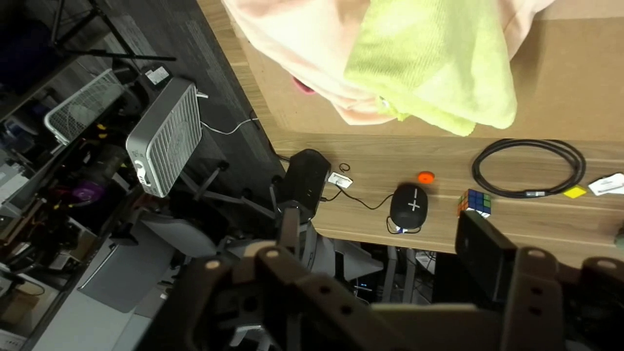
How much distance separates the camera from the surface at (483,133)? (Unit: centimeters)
41.3 cm
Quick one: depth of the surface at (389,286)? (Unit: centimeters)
286.5 cm
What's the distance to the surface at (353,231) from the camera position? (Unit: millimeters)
1269 mm
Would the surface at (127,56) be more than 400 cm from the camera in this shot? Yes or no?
no
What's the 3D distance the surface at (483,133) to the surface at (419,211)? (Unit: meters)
0.517 m
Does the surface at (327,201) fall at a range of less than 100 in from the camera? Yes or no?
yes
